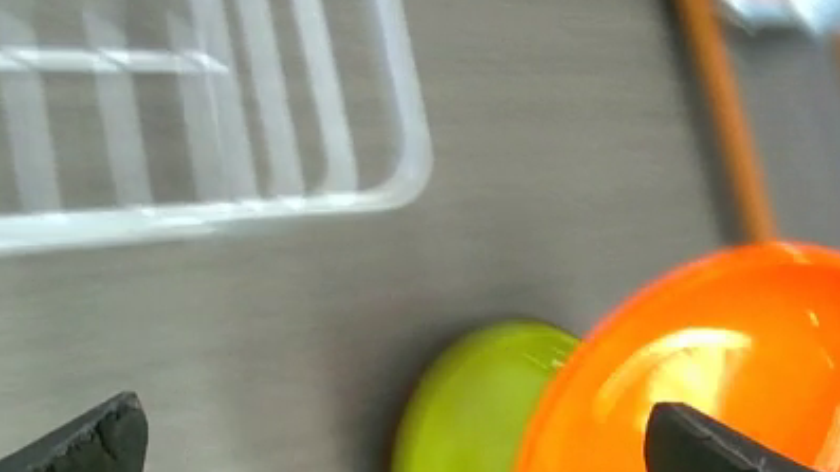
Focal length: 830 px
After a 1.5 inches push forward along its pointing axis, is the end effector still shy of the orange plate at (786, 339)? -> Yes
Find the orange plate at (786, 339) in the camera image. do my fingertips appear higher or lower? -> In the camera image, the fingertips appear lower than the orange plate at (786, 339).
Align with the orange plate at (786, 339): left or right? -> Easy: right.
